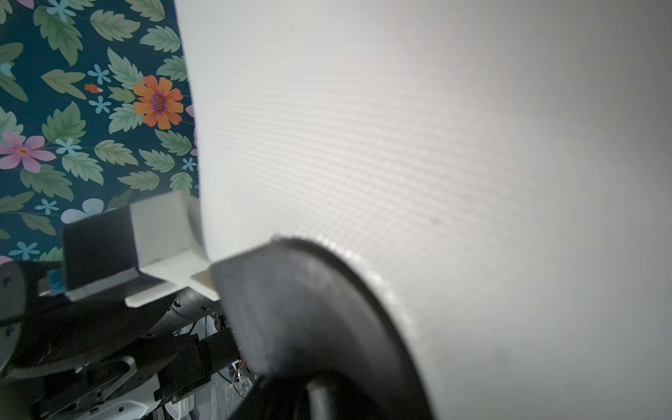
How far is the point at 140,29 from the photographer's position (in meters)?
0.465

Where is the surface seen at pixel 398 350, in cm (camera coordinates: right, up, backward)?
(0.9, -2.6, -4.4)

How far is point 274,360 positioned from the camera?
0.066 metres

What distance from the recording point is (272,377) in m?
0.066

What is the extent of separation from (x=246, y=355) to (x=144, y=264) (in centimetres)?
5.7

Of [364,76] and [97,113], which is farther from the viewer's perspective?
[97,113]

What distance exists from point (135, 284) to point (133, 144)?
0.587 meters

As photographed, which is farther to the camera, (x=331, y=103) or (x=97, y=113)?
(x=97, y=113)

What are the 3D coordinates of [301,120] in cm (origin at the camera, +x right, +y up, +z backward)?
(-1.0, 1.5, -4.6)

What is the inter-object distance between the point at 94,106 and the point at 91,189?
15.8cm

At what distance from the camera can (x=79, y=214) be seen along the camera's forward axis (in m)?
0.487

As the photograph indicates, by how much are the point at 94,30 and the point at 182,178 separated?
0.292 metres

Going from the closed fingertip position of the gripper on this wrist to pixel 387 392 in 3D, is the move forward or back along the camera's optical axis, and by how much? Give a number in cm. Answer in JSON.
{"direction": "back", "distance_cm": 4.6}

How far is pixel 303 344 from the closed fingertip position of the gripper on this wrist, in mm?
40

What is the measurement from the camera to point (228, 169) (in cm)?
6.3

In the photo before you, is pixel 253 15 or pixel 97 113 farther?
pixel 97 113

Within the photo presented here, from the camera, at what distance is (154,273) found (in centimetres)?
9.6

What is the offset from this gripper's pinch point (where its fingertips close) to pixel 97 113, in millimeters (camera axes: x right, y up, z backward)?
(-498, 217, -367)

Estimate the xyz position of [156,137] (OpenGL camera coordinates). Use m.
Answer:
(-0.442, 0.141, -0.535)

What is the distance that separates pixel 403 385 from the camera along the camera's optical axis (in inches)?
1.75

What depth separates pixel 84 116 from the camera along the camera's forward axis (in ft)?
1.481

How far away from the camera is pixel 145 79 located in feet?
1.615

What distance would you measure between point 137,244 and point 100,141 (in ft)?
1.924

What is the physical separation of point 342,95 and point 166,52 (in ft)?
2.187
